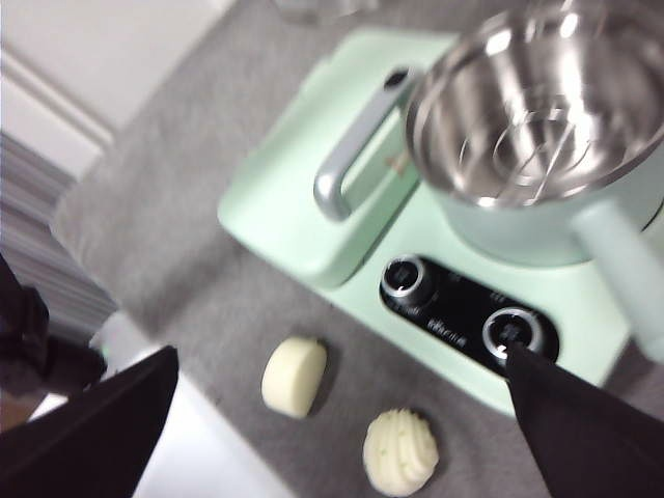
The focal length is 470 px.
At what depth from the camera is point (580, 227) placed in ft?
0.841

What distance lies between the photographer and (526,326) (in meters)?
0.285

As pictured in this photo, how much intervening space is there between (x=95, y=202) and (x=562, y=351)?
2.332 ft

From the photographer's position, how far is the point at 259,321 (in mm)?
479

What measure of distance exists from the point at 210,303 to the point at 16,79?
46.82 inches

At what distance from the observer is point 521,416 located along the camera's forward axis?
0.368 feet

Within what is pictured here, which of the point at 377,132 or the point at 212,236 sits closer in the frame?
the point at 377,132

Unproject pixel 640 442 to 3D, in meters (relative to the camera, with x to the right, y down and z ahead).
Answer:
(0.048, 0.031, 0.075)

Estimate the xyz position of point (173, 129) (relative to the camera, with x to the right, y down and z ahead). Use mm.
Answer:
(-264, -188, 745)

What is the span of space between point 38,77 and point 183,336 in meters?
1.197

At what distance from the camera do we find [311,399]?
1.333 feet

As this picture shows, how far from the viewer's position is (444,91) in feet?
1.056

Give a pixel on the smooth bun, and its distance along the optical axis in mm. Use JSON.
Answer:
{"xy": [293, 377], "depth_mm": 384}

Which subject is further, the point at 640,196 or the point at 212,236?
the point at 212,236

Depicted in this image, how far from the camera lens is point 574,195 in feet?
0.792

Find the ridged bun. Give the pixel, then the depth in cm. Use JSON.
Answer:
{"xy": [399, 452], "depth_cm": 33.0}

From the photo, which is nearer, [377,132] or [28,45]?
[377,132]

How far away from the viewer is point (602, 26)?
280 millimetres

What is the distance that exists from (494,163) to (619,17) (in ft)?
0.348
